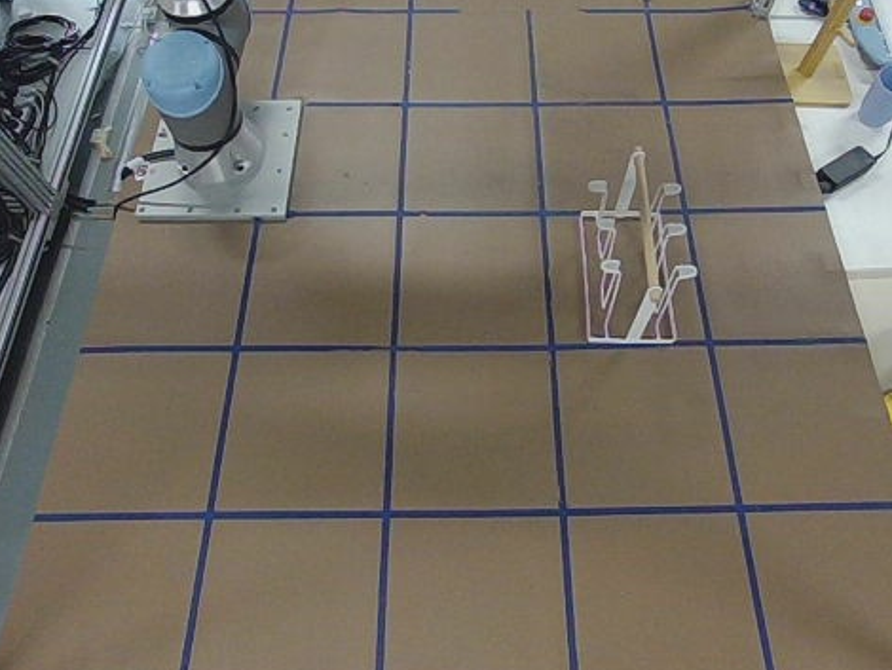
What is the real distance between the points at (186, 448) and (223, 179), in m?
0.442
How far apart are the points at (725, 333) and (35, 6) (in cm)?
245.5
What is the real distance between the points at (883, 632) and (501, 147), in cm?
89.2
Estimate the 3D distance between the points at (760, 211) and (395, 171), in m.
0.626
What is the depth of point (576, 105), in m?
1.296
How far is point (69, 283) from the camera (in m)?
2.021
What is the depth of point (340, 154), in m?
1.244
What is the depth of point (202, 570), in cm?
91.3
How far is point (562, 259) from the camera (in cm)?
113.6
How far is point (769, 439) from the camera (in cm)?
98.9
